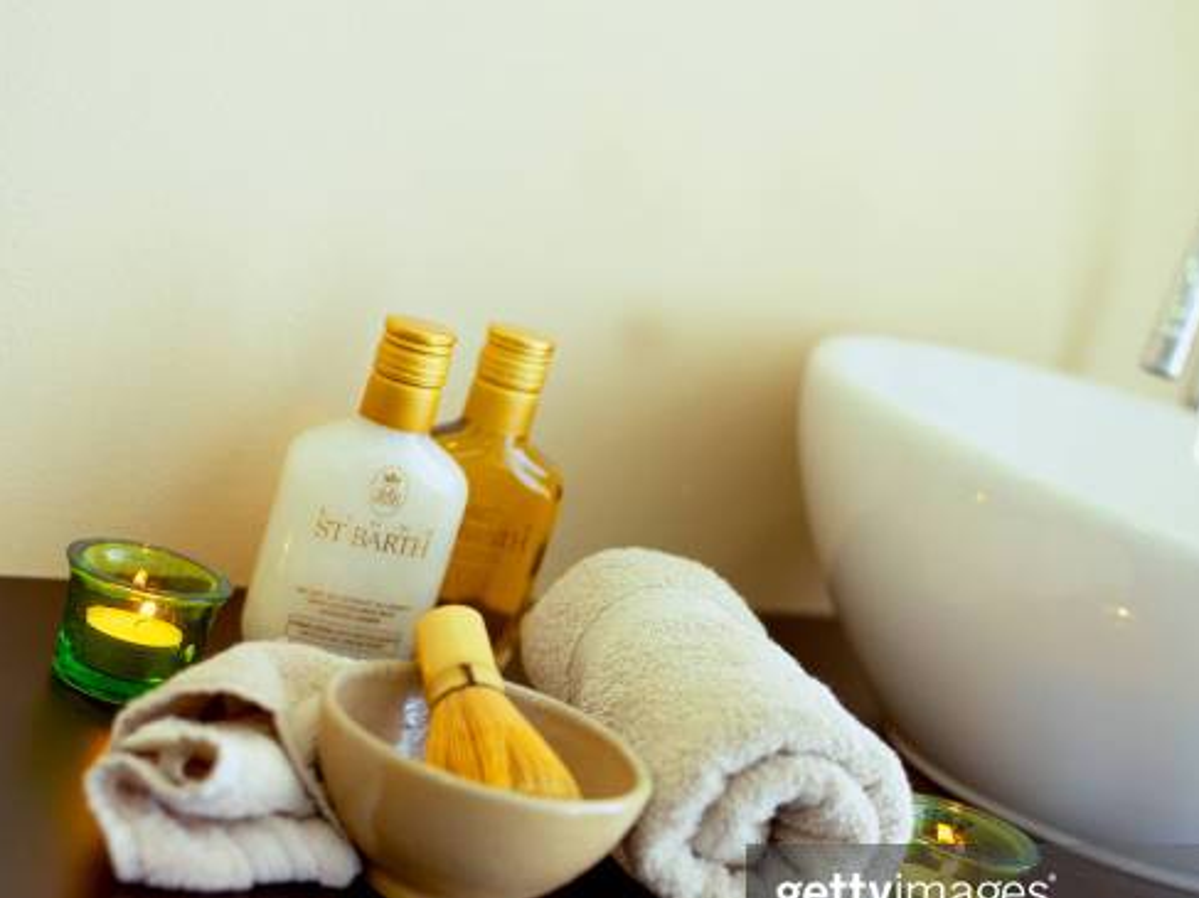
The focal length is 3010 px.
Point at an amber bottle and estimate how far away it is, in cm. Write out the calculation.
Position in the image: (503, 485)
Endpoints: (496, 658), (510, 328)
Size in pixels = √((510 − 496)² + (658 − 328)²) = 330 px
Real size ≈ 16.7 cm
Depth = focal length × real size / size in pixels = 3010 × 16.7 / 330 = 152.3 cm
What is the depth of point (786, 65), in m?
1.689
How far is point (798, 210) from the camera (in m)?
1.738
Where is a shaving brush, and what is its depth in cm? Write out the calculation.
Position in the image: (481, 712)
Endpoints: (424, 616), (530, 795)
Size in pixels = √((530 − 424)² + (795 − 616)²) = 208 px
Real size ≈ 8.5 cm
Depth = focal length × real size / size in pixels = 3010 × 8.5 / 208 = 123.0 cm
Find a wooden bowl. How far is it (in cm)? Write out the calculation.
Position in the image: (461, 815)
Endpoints: (321, 761), (616, 842)
Size in pixels = √((616 − 321)² + (842 − 761)²) = 306 px
Real size ≈ 12.3 cm
Depth = focal length × real size / size in pixels = 3010 × 12.3 / 306 = 121.0 cm
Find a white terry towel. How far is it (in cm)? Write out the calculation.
Position in the image: (710, 727)
Endpoints: (572, 569), (813, 840)
Size in pixels = √((813 − 572)² + (840 − 569)²) = 363 px
Real size ≈ 15.6 cm
Depth = focal length × real size / size in pixels = 3010 × 15.6 / 363 = 129.4 cm
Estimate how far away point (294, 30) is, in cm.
147.3
